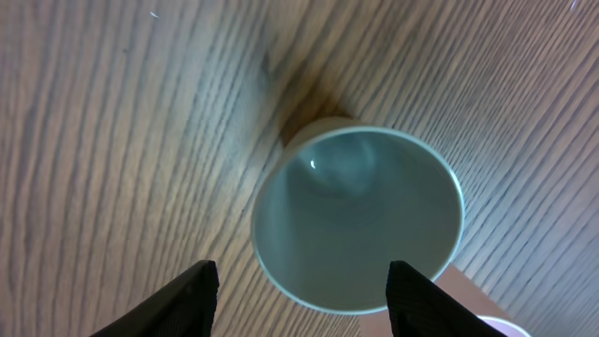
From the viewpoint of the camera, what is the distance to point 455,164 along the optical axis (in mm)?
188

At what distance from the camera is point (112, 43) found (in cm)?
16.4

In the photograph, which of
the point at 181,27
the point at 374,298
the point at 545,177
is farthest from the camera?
the point at 545,177

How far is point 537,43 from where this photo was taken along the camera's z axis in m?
0.166

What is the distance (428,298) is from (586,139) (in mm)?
193

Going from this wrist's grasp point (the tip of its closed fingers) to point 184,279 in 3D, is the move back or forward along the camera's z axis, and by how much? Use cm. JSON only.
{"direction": "back", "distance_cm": 1.7}

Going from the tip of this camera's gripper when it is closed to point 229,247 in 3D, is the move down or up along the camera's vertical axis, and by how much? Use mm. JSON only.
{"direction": "down", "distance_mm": 20}

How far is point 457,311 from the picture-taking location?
6.2 cm

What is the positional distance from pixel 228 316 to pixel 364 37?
0.691ft

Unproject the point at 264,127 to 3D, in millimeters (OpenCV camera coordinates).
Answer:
(-19, -23, 180)

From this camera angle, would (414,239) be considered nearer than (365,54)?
Yes

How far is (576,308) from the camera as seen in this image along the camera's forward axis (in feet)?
0.737

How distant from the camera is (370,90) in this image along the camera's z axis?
0.569ft

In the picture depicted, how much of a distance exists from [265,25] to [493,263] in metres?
0.217

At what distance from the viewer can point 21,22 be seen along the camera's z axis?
16.1cm

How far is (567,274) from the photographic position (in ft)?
0.705

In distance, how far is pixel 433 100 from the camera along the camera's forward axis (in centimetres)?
17.5

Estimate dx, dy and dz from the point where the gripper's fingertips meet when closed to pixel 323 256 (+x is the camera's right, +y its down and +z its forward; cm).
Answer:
(1.4, 1.1, 5.9)

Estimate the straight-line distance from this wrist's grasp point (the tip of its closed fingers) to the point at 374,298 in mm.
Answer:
53

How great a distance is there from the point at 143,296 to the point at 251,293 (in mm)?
78

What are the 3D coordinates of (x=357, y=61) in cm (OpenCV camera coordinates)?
(3.3, -5.9, 16.8)

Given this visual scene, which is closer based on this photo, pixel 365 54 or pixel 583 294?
pixel 365 54

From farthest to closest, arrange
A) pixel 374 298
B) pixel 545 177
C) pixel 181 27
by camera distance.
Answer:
1. pixel 545 177
2. pixel 181 27
3. pixel 374 298

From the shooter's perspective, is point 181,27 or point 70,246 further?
point 70,246

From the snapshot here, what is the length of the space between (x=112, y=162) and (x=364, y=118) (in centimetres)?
15.6

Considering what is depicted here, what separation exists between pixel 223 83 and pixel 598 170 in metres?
0.238

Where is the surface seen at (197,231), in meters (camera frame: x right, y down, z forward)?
(-0.066, 0.043, 0.202)
